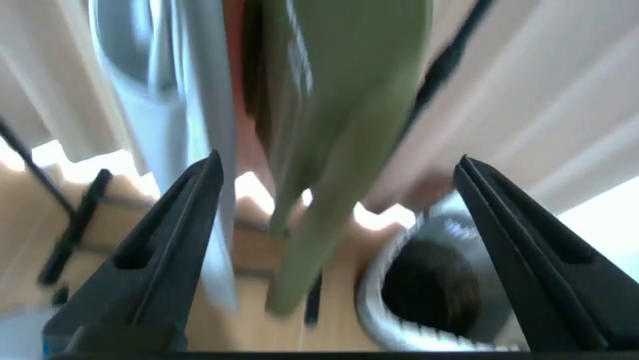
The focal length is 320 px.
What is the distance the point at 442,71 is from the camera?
408mm

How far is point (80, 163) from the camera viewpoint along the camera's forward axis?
996 millimetres

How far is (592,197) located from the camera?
943 millimetres

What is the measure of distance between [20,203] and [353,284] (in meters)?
0.991

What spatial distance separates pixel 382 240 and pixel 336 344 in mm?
358

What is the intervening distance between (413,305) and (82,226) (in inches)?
39.49

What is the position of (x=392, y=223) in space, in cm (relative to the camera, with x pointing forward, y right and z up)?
(113.5, 25.8, -14.5)

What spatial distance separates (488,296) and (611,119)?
1.683ft

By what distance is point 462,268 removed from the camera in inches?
38.70

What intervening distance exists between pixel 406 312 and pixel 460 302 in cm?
16.4

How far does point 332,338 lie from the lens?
0.930m

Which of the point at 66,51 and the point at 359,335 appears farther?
the point at 359,335

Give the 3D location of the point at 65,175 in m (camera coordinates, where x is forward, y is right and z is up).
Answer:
(0.972, -0.763, 0.019)

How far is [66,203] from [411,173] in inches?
39.42

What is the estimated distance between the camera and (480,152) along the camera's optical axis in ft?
2.816

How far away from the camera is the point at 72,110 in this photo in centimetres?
79.4

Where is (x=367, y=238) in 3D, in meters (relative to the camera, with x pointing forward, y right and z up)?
(1.089, 0.164, -0.189)

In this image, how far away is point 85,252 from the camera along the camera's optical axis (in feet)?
2.973

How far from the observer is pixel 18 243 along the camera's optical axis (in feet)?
2.847

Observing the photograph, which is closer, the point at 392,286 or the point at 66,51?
the point at 66,51
